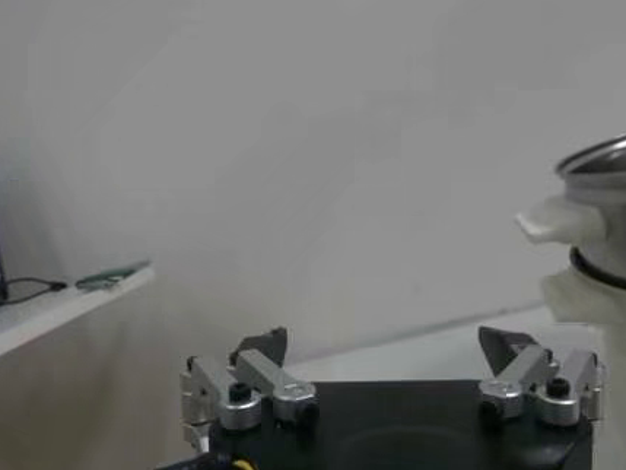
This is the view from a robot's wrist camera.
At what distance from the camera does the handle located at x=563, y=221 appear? 12.2 in
